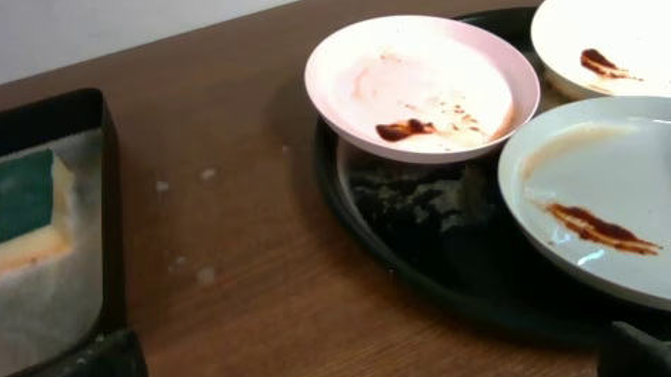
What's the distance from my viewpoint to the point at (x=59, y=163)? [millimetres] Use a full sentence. In this image, the depth of the point at (x=59, y=163) is roughly 371mm.
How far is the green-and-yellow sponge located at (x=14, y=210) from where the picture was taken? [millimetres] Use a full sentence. The camera sees the green-and-yellow sponge located at (x=14, y=210) at a depth of 324mm.
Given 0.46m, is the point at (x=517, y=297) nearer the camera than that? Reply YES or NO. YES
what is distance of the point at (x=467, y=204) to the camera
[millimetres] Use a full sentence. The depth of the point at (x=467, y=204) is 300mm.
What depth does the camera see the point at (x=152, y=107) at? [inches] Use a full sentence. In camera coordinates, the point at (x=152, y=107) has a depth of 18.0in.
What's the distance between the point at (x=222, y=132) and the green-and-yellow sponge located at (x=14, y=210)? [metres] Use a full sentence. The vector from the point at (x=222, y=132) to the green-and-yellow sponge located at (x=14, y=210) has a length of 0.157m.
